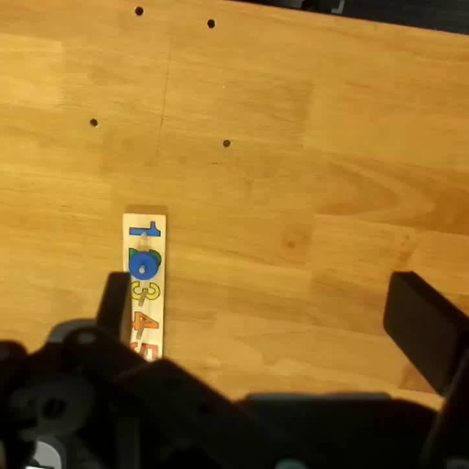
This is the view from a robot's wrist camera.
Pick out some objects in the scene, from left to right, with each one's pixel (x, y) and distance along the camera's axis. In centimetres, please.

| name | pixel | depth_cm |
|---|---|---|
| wooden number puzzle board | [144, 235] | 60.6 |
| blue ring | [150, 264] | 60.9 |

